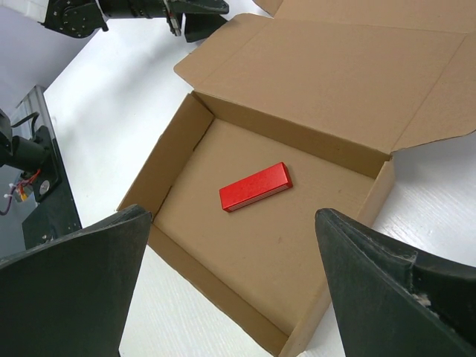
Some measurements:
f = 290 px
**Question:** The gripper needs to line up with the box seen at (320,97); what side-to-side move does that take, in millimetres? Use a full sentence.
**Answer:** Centering the tool tip on the box calls for a sideways translation of 88 mm right.

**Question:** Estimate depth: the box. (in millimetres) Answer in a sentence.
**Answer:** The camera's distance to the box comes out to 299 mm.

